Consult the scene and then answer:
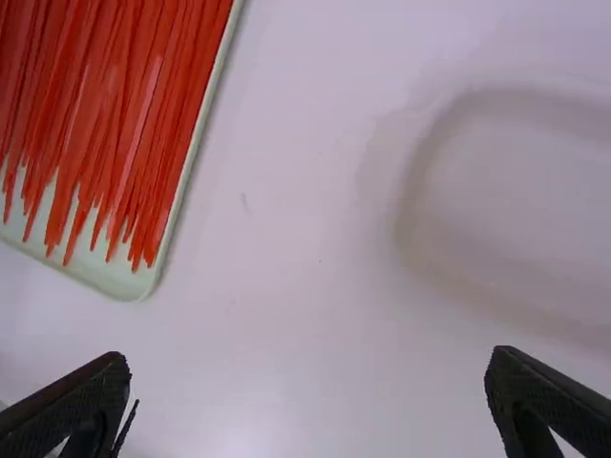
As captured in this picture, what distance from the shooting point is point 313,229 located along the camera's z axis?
285mm

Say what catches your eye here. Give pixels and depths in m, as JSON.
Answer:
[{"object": "white dish", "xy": [516, 211], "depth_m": 0.248}]

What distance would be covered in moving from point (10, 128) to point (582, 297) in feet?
1.612

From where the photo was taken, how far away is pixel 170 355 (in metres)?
0.325

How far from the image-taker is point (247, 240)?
300mm

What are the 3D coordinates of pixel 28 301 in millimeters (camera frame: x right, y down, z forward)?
(-273, 67, 362)

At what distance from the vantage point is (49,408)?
67mm

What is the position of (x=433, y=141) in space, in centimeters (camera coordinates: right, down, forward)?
(8.8, -6.4, 25.9)

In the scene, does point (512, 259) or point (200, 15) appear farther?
point (200, 15)

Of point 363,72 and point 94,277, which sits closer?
point 363,72

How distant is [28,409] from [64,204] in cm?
33.3

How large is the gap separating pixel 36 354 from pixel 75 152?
0.666 ft

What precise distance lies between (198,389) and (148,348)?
0.058 metres

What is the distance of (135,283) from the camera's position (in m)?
0.328

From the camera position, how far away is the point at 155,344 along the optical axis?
32.8 cm

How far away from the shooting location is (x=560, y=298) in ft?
0.798

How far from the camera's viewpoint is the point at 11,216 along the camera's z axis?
0.362m

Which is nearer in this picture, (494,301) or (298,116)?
(494,301)
